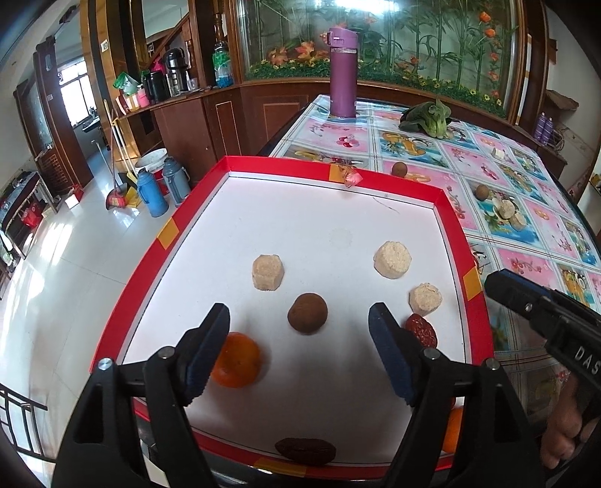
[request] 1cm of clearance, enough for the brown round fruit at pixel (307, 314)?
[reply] No.
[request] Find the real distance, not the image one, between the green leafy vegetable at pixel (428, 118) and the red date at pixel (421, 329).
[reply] 44.8cm.
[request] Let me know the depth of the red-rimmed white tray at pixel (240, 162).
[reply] 25.3cm.
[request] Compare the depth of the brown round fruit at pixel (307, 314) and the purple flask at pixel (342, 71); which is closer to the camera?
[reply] The brown round fruit.
